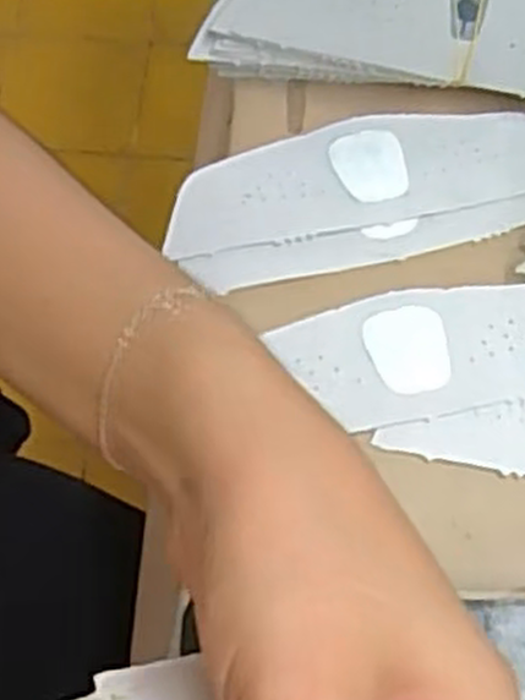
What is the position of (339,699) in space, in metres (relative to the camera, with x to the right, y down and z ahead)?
(0.015, 0.067, 0.196)

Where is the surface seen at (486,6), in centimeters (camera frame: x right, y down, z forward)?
(10.1, -15.5, 42.0)

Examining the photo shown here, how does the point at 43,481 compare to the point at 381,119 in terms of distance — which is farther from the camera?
the point at 43,481

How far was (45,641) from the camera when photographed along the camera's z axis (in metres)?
0.503

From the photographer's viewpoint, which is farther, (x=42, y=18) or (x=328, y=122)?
(x=42, y=18)

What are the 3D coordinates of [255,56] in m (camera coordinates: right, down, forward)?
(-0.003, -0.136, 0.434)

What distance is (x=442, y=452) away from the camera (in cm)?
39.1

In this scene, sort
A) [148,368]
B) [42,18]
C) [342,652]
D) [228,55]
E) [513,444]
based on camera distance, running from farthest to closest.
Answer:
[42,18] → [228,55] → [513,444] → [148,368] → [342,652]

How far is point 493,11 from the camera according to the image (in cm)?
42.6

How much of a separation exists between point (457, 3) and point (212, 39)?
0.368 feet

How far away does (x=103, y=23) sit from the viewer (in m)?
1.355

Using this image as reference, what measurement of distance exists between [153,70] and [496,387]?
1081mm

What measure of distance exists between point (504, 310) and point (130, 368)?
0.720ft

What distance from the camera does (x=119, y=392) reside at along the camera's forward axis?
24.7 centimetres

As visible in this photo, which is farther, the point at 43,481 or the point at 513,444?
the point at 43,481

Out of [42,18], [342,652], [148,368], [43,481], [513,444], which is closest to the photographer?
[342,652]

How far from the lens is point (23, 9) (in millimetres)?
1373

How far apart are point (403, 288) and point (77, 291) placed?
187 millimetres

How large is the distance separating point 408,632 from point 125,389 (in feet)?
0.292

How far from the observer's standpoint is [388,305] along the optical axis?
41.4cm

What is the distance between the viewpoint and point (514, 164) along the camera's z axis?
1.446 feet

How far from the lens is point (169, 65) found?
4.448 feet
